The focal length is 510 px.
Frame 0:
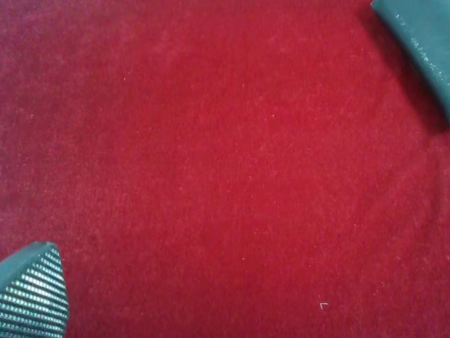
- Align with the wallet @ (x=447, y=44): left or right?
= right
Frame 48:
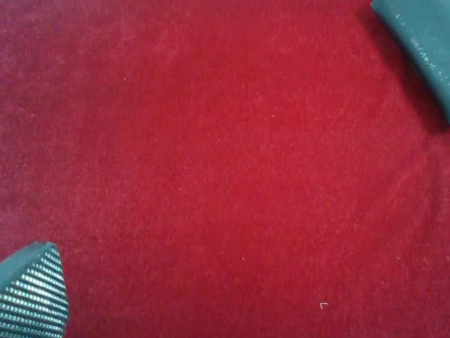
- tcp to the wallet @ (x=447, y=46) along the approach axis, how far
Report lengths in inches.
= 13.5
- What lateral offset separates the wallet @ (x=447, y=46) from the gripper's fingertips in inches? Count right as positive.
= +6.5
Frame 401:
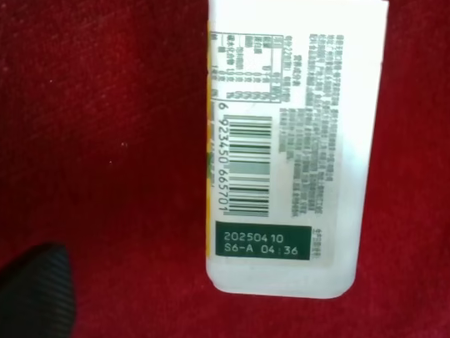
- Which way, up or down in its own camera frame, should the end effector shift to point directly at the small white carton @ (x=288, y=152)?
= up
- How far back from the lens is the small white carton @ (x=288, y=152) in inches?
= 4.8
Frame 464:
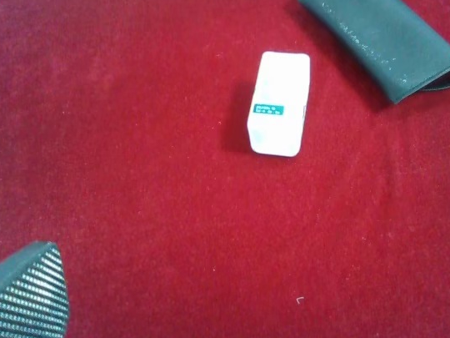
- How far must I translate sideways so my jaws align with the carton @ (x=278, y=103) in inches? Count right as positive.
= +0.6
